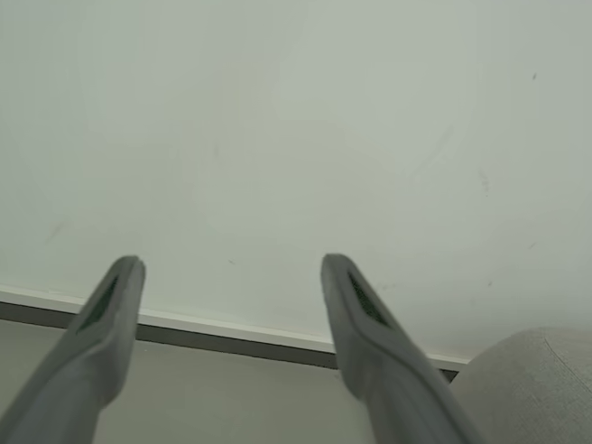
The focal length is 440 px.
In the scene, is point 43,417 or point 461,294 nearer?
point 43,417

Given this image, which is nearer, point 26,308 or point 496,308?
point 26,308

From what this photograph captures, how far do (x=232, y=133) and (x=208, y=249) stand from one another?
19.8 centimetres

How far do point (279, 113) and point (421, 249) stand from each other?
356mm

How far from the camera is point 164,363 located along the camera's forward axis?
743 millimetres

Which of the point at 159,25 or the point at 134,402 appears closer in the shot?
the point at 159,25

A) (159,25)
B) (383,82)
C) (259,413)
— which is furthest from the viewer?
(259,413)

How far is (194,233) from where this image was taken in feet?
2.242

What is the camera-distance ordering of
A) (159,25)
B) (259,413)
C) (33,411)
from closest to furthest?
(33,411) → (159,25) → (259,413)

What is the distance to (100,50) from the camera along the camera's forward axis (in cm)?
52.7

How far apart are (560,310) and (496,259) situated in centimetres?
22.5

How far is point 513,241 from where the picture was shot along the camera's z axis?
829mm

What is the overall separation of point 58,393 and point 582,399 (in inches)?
24.08

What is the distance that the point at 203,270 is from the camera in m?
0.722

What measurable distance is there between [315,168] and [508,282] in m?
0.459

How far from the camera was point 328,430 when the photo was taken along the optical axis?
0.759 m

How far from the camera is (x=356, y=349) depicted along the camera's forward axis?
0.086 metres

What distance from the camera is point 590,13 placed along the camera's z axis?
656 millimetres

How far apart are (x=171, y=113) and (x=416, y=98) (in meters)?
0.346

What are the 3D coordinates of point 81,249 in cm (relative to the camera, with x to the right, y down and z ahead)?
(-33.8, 4.3, 65.2)

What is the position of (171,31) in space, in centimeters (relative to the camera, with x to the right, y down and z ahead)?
(-15.5, -24.1, 53.8)

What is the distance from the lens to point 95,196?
0.615 metres

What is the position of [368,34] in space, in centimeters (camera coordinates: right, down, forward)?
(9.3, -24.5, 60.1)
